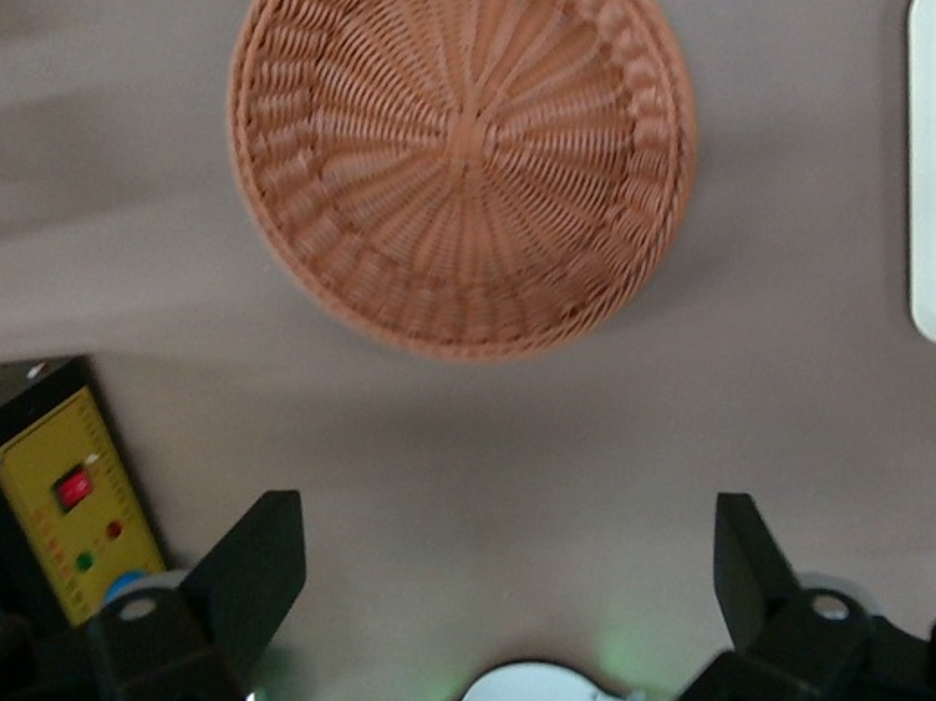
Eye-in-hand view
[request] Say how far the tool tip is from the basket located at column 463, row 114.
[reply] 34.7 centimeters from the fingertips.
